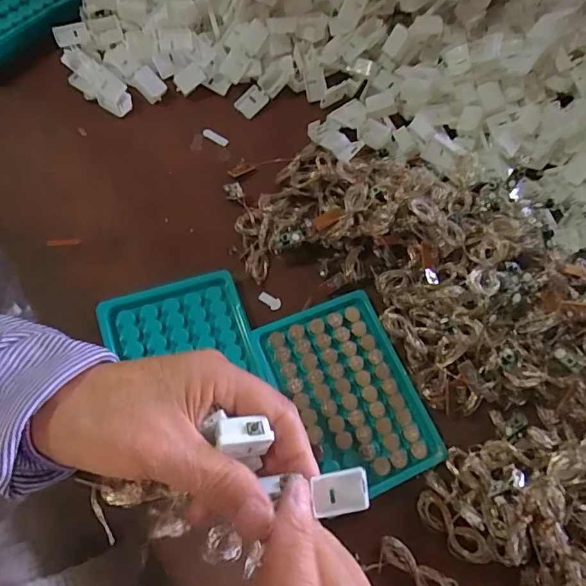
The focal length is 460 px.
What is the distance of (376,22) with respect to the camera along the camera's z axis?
42.8 cm

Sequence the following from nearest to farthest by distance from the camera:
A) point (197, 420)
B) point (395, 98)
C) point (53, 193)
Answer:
point (197, 420) < point (53, 193) < point (395, 98)

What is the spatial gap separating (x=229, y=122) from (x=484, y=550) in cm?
38.5

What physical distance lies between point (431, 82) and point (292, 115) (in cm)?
12.7

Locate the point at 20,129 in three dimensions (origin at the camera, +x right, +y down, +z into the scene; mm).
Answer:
(-234, -141, 392)

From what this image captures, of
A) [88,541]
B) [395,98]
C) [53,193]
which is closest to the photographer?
[88,541]

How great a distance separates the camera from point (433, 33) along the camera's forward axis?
42.8 cm

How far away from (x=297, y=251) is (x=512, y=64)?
0.895 ft

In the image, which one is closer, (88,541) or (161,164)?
(88,541)

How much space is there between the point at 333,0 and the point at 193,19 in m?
0.13

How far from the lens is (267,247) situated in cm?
35.4

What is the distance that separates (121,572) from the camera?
1.048ft

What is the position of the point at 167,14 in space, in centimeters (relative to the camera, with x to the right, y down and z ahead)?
(-10.8, -23.8, 39.0)

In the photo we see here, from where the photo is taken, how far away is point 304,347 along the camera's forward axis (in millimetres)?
327

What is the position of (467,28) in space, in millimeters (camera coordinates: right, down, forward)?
(168, -254, 438)

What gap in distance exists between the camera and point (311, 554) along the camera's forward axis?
174 mm

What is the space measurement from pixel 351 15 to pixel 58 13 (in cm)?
26.3

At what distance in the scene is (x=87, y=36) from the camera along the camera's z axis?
398 mm

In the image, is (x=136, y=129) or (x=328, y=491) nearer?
(x=328, y=491)

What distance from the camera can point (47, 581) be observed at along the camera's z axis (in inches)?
11.05

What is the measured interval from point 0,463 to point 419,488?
249 millimetres

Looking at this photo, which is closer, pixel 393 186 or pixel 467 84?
pixel 393 186

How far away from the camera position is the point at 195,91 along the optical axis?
0.41 metres
